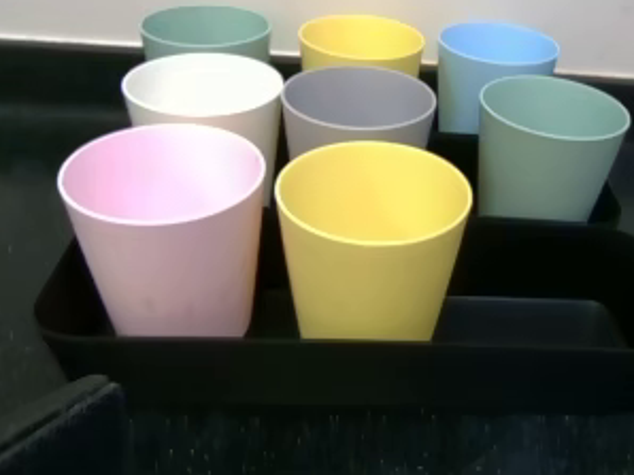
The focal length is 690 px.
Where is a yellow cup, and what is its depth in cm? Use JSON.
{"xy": [375, 197], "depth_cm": 29.6}
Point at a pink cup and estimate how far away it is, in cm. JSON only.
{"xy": [162, 184], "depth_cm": 28.9}
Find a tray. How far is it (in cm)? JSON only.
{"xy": [549, 271], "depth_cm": 34.6}
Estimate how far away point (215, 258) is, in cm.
25.6
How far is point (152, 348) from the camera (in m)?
0.253
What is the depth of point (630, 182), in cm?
47.2
